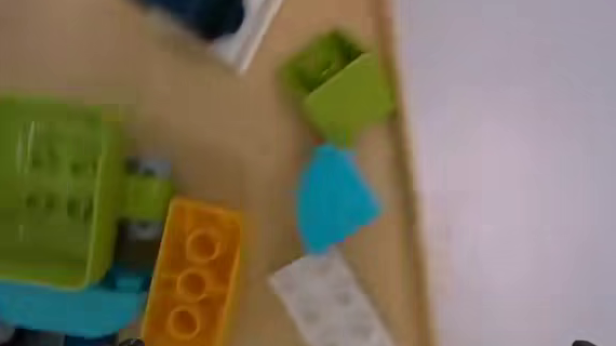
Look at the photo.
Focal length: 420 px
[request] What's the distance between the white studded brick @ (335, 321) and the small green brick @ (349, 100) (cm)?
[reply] Roughly 9.5 centimetres
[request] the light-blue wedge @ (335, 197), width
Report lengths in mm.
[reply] Roughly 29 millimetres
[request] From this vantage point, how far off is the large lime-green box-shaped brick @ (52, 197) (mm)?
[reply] Roughly 154 millimetres
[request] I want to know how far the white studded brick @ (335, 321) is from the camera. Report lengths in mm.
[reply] Roughly 188 millimetres
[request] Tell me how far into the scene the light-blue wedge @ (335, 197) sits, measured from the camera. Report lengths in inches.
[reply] Roughly 6.4 inches
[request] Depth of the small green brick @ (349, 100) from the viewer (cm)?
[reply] Roughly 16.5 centimetres
